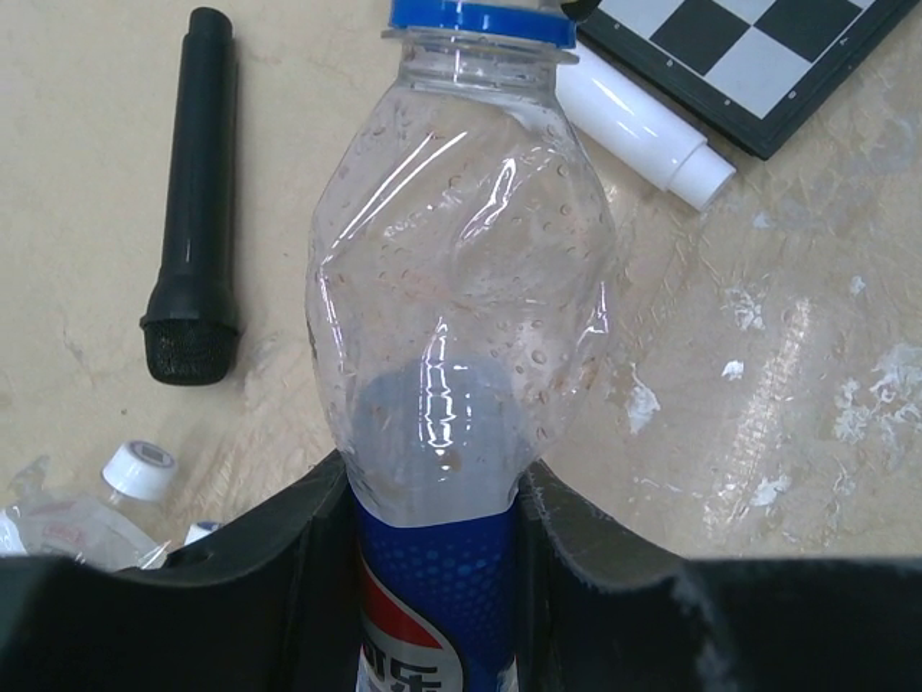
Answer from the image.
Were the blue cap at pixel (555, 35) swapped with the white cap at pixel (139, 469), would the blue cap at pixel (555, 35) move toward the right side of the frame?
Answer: No.
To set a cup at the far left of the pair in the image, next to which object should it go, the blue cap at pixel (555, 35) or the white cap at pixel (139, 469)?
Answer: The white cap.
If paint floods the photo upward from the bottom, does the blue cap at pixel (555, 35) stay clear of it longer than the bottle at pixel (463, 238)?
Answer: Yes.
